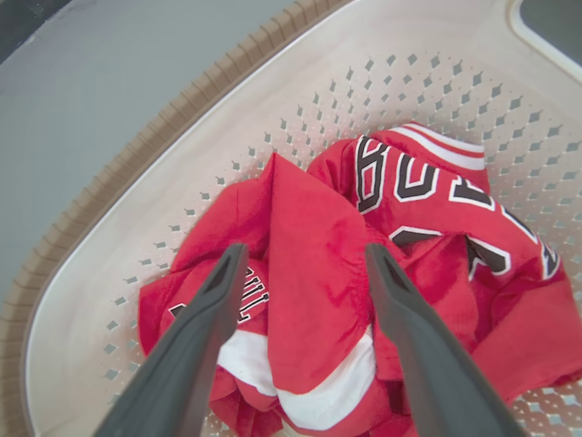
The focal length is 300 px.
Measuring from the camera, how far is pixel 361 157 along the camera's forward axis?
7.42 inches

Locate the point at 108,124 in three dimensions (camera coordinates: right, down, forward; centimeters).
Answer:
(-21.5, -11.1, 36.1)

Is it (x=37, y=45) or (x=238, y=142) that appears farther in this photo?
(x=37, y=45)

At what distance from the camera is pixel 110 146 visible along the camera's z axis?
35.4 cm

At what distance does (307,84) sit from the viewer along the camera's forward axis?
0.645 ft

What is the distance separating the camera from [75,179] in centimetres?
35.1

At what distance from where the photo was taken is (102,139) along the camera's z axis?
0.36 m

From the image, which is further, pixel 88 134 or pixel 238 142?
pixel 88 134

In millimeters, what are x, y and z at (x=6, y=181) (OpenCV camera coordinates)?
(-342, -44, 365)

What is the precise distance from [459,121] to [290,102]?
113 millimetres

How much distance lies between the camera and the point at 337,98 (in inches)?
8.32

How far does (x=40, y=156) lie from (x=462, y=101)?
17.67 inches

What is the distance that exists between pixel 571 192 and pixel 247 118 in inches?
7.67

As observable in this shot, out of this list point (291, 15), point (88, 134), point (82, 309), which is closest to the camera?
point (291, 15)

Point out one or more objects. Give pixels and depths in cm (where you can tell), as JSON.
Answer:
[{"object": "basket", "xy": [471, 79], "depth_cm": 16.2}, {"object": "clothing", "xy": [441, 207]}]

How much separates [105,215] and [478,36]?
0.717ft

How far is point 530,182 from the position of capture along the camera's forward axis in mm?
168

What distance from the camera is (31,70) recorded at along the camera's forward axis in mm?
397
